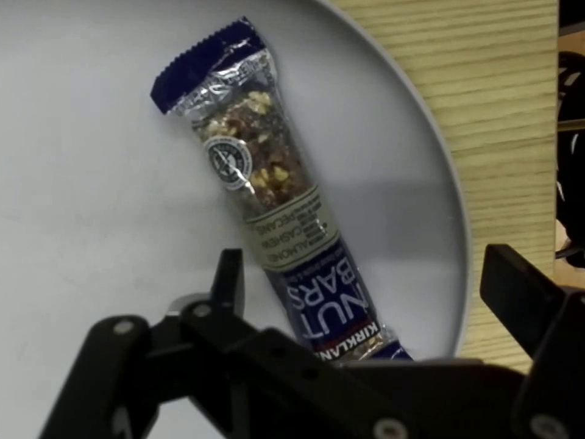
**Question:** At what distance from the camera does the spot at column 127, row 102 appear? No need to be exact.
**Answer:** In this image, the depth of the spot at column 127, row 102 is roughly 170 mm.

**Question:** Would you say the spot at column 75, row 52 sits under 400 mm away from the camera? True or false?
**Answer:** true

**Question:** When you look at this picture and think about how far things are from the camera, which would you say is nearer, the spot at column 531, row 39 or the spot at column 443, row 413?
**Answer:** In the comparison between the spot at column 531, row 39 and the spot at column 443, row 413, the closer to the camera is the spot at column 443, row 413.

